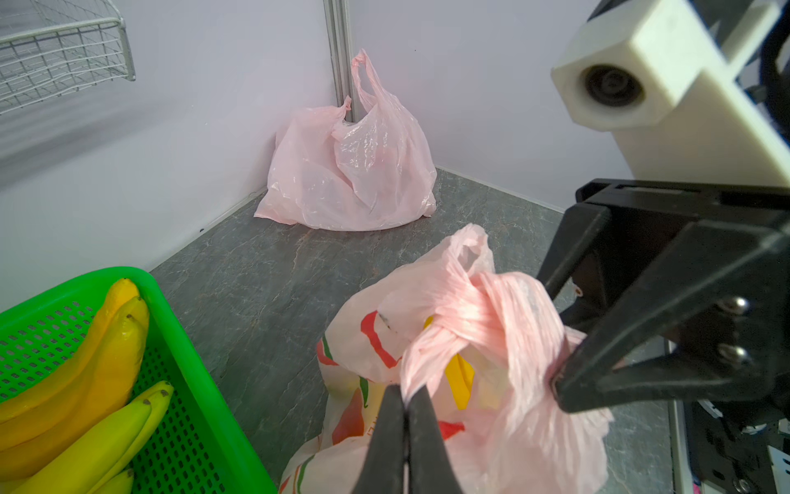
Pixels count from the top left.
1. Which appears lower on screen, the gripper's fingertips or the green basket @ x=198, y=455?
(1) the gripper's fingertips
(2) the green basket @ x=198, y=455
(2) the green basket @ x=198, y=455
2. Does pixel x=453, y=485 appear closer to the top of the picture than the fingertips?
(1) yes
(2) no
(2) no
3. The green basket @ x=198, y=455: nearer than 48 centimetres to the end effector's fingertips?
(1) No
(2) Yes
(2) Yes
